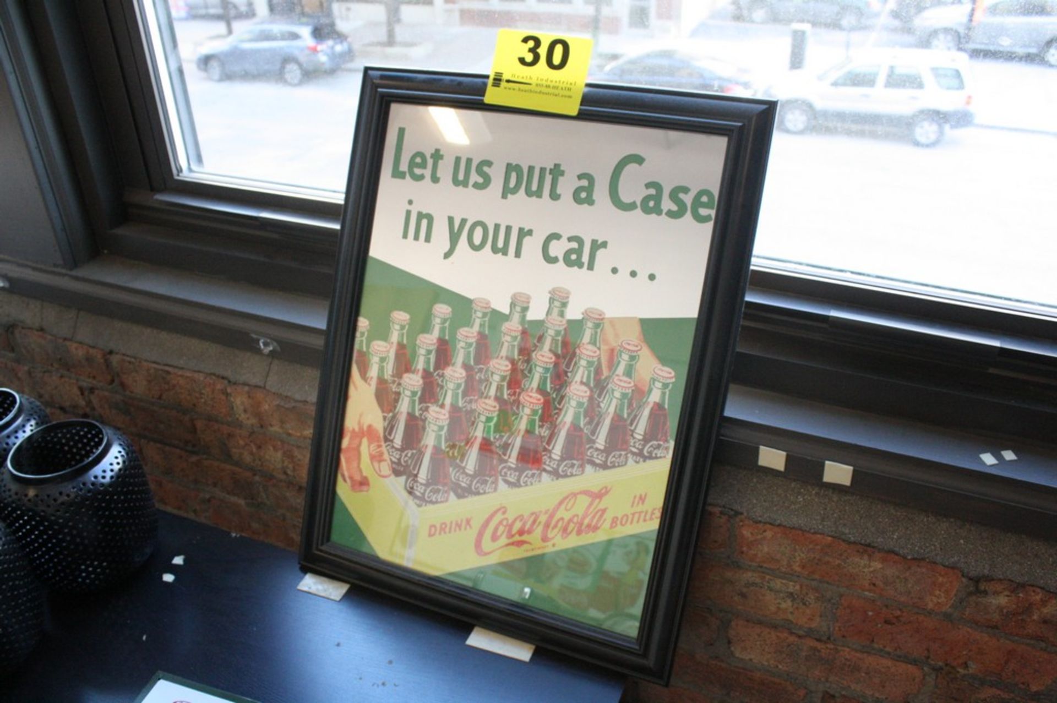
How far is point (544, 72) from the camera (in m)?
0.84
